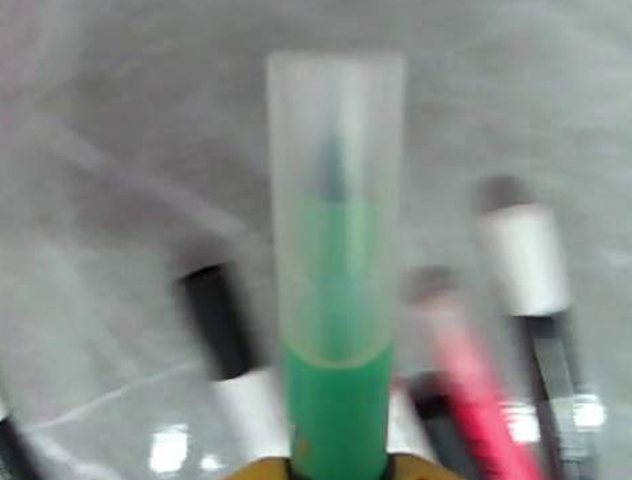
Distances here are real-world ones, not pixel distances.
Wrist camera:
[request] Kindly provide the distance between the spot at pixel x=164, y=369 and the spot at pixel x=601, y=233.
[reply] 148 mm.
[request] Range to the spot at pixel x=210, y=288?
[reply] 154 mm.
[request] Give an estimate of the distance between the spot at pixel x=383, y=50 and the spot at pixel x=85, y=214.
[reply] 101 mm.
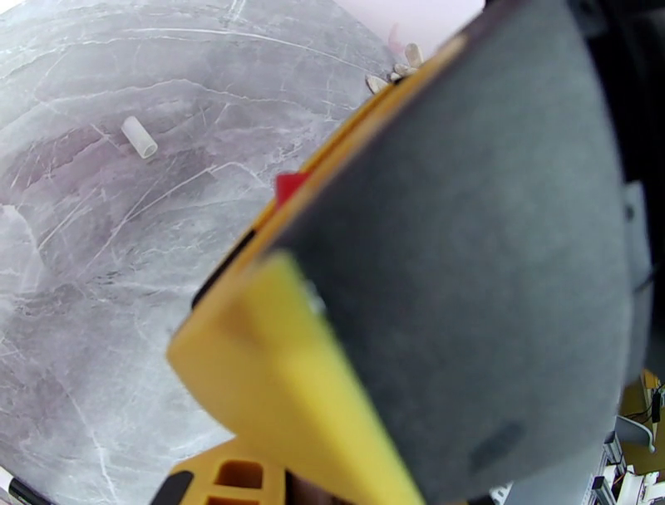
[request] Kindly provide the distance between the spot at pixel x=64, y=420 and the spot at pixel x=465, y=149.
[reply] 240 mm.
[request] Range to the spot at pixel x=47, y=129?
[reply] 193 mm.
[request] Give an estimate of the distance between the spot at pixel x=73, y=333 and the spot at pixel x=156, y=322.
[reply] 60 mm.
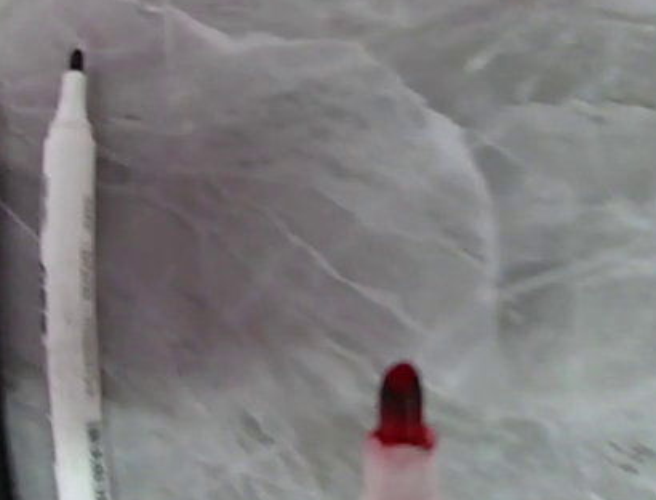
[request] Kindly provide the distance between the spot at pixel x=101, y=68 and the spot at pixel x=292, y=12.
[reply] 58 mm.
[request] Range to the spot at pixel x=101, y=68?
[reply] 182 mm.
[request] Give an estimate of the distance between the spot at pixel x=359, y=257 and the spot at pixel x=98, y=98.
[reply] 87 mm.
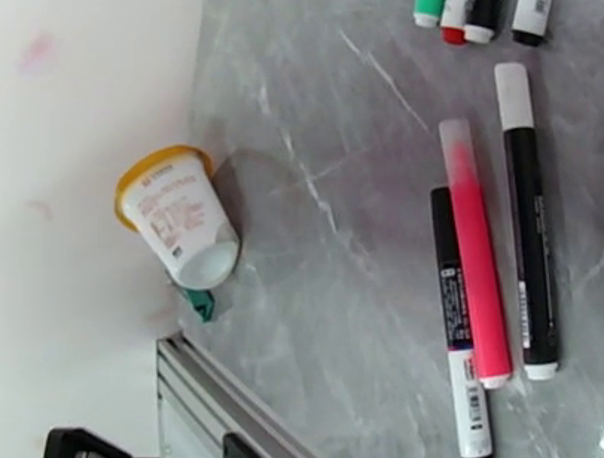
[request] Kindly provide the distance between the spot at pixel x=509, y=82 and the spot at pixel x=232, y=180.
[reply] 322 mm.
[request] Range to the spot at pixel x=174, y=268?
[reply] 508 mm.
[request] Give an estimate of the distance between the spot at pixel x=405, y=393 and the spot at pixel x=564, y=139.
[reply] 177 mm.
